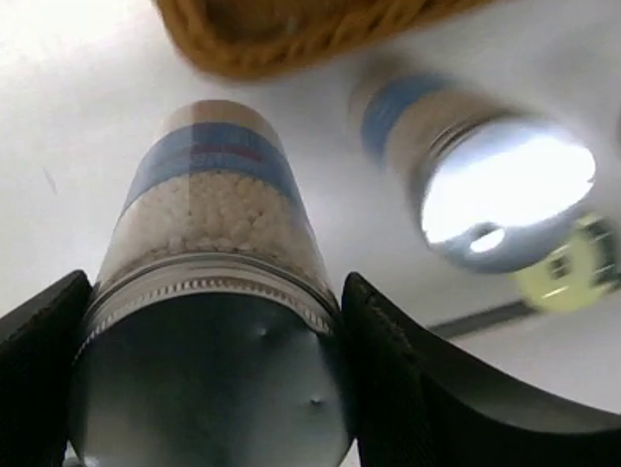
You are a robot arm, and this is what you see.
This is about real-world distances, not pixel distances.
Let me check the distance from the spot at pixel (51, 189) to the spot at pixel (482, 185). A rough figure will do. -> Looks like 25 centimeters.
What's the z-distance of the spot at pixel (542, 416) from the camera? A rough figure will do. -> Roughly 7 centimeters.
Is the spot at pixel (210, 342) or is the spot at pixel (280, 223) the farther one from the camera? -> The spot at pixel (280, 223), it's more distant.
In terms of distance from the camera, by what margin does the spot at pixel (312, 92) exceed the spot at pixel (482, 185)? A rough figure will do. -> The spot at pixel (312, 92) is 13 centimeters farther back.
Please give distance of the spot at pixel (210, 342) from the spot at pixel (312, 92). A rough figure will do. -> Around 26 centimeters.
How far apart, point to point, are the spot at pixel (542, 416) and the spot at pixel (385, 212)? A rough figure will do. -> Just about 31 centimeters.
